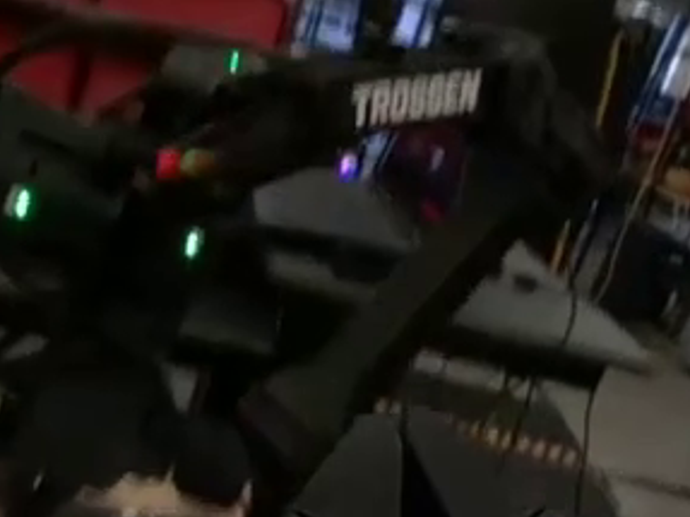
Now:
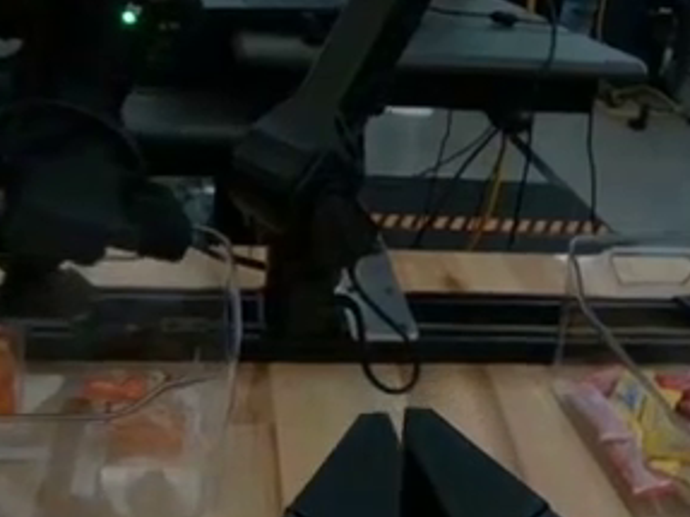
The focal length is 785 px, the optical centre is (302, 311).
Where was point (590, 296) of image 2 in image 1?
out of view
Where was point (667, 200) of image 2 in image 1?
[651, 444]
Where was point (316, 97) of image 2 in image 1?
[334, 373]
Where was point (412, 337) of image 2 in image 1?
out of view
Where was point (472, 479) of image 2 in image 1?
on the gripper
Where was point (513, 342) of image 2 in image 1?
out of view
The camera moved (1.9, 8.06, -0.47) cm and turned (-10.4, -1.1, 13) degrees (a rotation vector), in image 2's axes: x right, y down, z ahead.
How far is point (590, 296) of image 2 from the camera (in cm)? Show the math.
Match in image 1: out of view, so can't triangulate
Depth ≈ 66.2 cm
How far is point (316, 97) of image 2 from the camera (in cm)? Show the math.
Match in image 1: (334, 373)
Lens distortion: small
Without the rotation = (334, 373) rotated by (10.4, 1.1, -13) degrees = (346, 221)
Parallax in y = 221 − 97 = 124 px
Pixels from centre = 221 − 311 = -90 px
Depth = (focal length × move down − pixels from centre × move ahead) / parallax = (785 × 8.06 − (-90) × (-0.47)) / 124 = (6327.1 − 42.3) / 124 = 6284.8 / 124 = 50.7 cm
